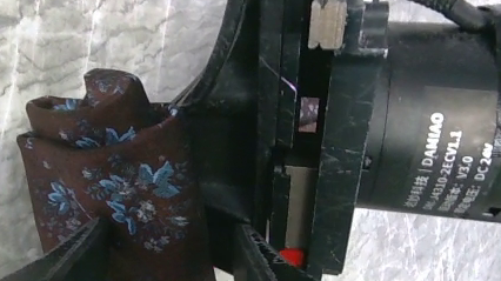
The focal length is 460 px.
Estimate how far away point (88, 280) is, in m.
0.12
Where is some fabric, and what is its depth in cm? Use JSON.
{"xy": [105, 154], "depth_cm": 13.6}
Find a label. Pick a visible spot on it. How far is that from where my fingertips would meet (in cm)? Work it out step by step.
Where the fingertips would meet: pixel (170, 233), depth ≈ 14.9 cm
Label: pixel (453, 174), depth ≈ 11.7 cm
Ahead = object depth - fingertip depth = 11.7 - 14.9 = -3.2 cm
Right of the fingertips ≈ 7.3 cm
Down from the fingertips ≈ -1.9 cm
Straight-line distance = √(ahead² + right² + down²) = √((-3.2)² + 7.3² + (-1.9)²) = 8.2 cm
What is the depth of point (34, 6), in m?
0.18
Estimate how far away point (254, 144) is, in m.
0.14
